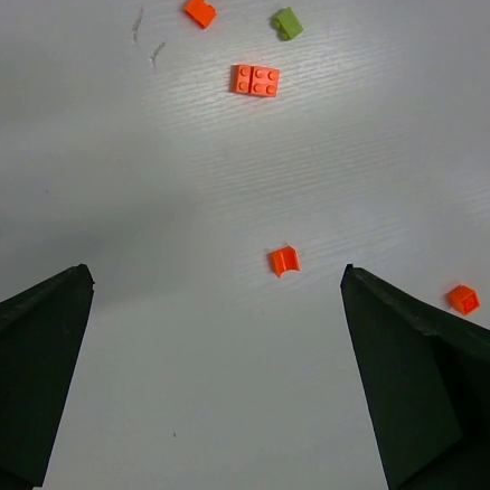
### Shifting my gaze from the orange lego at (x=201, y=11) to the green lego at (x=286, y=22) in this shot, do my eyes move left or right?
right

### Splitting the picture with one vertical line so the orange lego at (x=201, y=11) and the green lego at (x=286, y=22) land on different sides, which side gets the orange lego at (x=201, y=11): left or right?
left

